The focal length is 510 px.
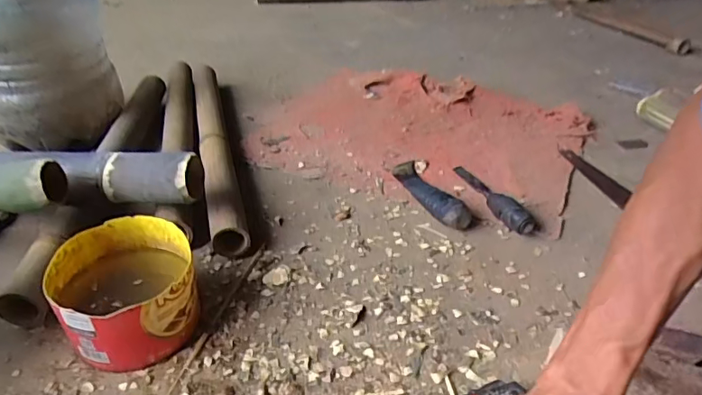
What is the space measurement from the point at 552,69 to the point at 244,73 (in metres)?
0.751

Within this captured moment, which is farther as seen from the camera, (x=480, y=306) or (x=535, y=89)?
(x=535, y=89)

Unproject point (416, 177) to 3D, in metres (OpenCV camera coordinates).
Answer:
(0.108, -0.034, 0.840)

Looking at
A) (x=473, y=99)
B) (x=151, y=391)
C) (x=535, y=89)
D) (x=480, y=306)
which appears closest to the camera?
(x=151, y=391)

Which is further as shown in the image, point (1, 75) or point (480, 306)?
point (1, 75)

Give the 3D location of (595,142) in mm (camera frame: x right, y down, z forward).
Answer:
(451, -101, 936)

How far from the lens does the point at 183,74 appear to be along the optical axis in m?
1.140

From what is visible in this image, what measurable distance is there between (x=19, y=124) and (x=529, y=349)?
85.1 centimetres

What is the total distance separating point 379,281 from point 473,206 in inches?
8.35

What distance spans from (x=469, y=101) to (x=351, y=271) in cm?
51.2

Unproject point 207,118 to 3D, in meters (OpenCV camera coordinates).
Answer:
(-0.261, -0.143, 0.922)

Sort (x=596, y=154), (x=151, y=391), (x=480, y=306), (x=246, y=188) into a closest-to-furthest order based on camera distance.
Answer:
(x=151, y=391) → (x=480, y=306) → (x=246, y=188) → (x=596, y=154)

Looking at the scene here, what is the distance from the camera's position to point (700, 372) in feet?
1.568

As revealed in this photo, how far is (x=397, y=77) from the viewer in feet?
3.606

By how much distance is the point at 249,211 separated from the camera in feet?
2.459

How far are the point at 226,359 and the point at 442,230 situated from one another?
0.352 m

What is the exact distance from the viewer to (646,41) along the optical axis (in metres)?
1.311

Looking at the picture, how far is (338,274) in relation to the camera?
0.678 metres

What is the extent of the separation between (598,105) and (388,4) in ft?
2.593

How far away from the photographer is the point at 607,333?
336 mm

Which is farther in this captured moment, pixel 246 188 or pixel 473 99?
pixel 473 99

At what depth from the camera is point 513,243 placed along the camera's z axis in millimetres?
726

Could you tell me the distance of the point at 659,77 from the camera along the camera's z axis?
1172 mm
